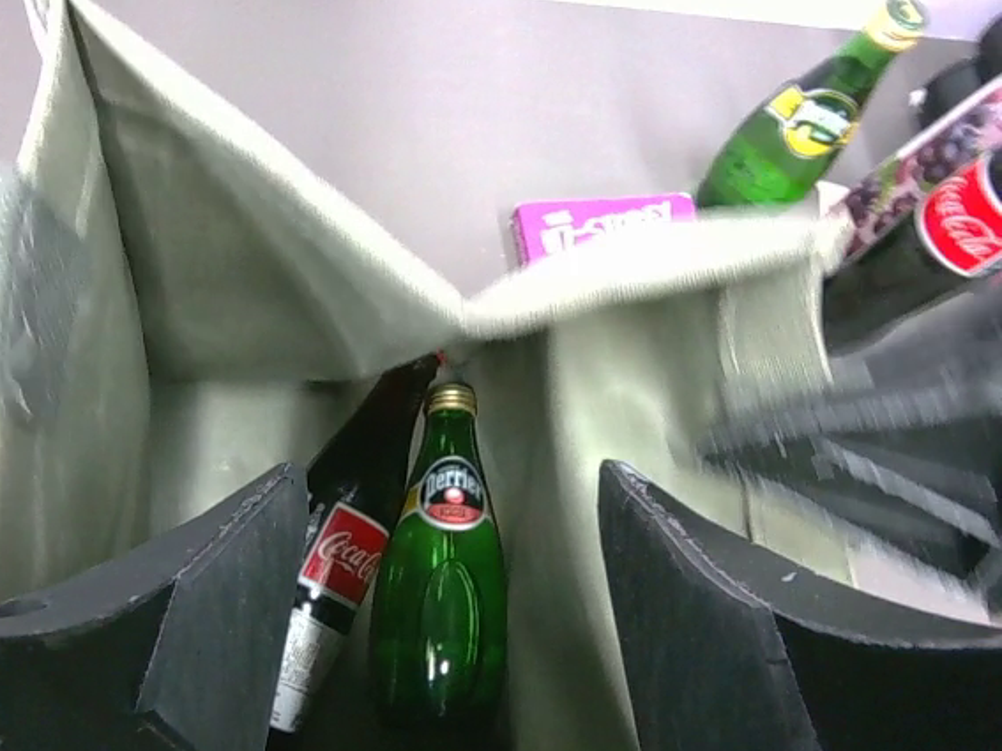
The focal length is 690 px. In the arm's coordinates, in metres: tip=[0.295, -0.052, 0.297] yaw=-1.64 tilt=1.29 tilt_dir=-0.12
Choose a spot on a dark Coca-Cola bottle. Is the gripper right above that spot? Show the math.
Dark Coca-Cola bottle: at (944, 246)
Spot straight below the gripper: (377, 612)
Gap right in the picture ~ 0.306 m
Gap up in the picture ~ 0.191 m
Picture right, in the arm's axes = (cos(yaw), sin(yaw)) = (cos(-1.64), sin(-1.64)) = (-0.069, -0.998)
Picture up, in the arm's axes = (-sin(yaw), cos(yaw)) = (0.998, -0.069)
Move = gap right * picture right + gap up * picture up = 0.306 * (-0.069, -0.998) + 0.191 * (0.998, -0.069) = (0.170, -0.319) m
Goal = tip + move = (0.295, -0.052) + (0.170, -0.319) = (0.465, -0.371) m
Length of the move = sqrt(0.170**2 + (-0.319)**2) = 0.361 m
Lined up (within 0.02 m)? 0.361 >= 0.02, so no
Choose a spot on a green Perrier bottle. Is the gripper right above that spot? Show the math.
Green Perrier bottle: at (780, 151)
Spot straight below the gripper: (377, 612)
Gap right in the picture ~ 0.245 m
Gap up in the picture ~ 0.284 m
Picture right, in the arm's axes = (cos(yaw), sin(yaw)) = (cos(-1.64), sin(-1.64)) = (-0.069, -0.998)
Picture up, in the arm's axes = (-sin(yaw), cos(yaw)) = (0.998, -0.069)
Move = gap right * picture right + gap up * picture up = 0.245 * (-0.069, -0.998) + 0.284 * (0.998, -0.069) = (0.267, -0.264) m
Goal = tip + move = (0.295, -0.052) + (0.267, -0.264) = (0.562, -0.316) m
Length of the move = sqrt(0.267**2 + (-0.264)**2) = 0.375 m
Lined up (within 0.02 m)? 0.375 >= 0.02, so no
